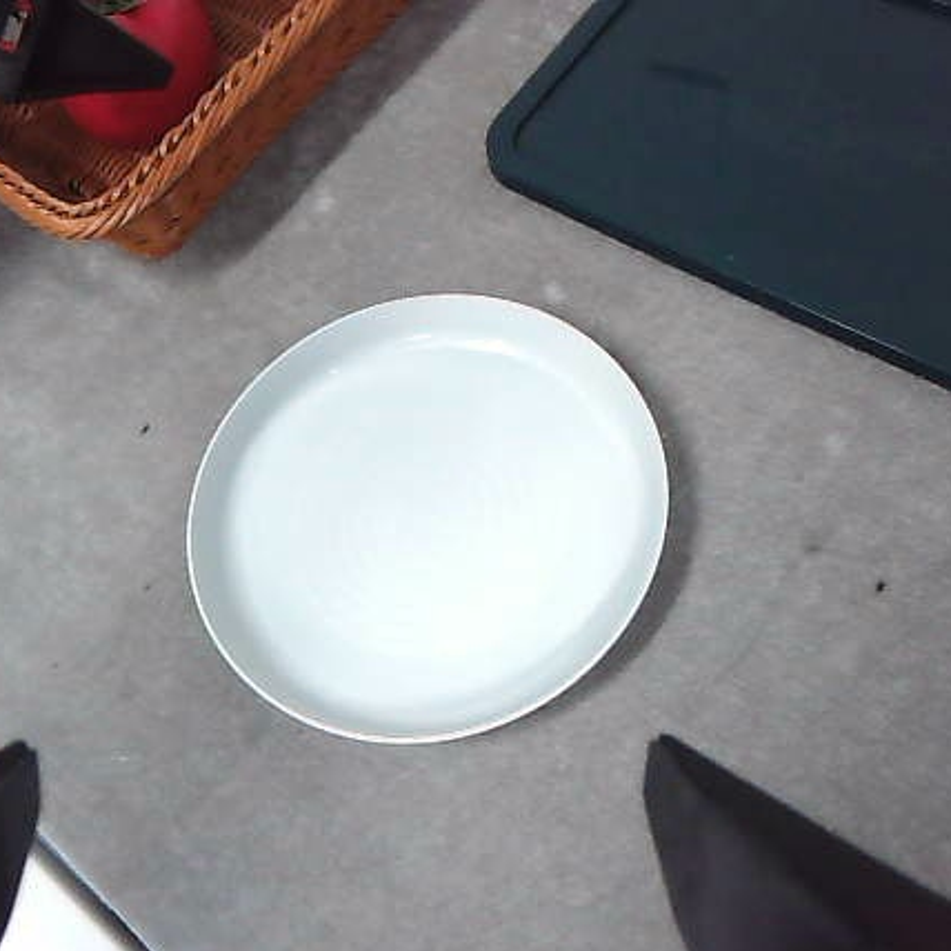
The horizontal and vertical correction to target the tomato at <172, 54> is 8 centimeters to the left and 11 centimeters up.
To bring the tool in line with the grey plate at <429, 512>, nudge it right.
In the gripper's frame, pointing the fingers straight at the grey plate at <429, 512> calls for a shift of 3 centimeters to the right and 6 centimeters down.
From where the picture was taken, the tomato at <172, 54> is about 47 centimeters away.
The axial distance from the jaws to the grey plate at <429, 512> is 26 centimeters.
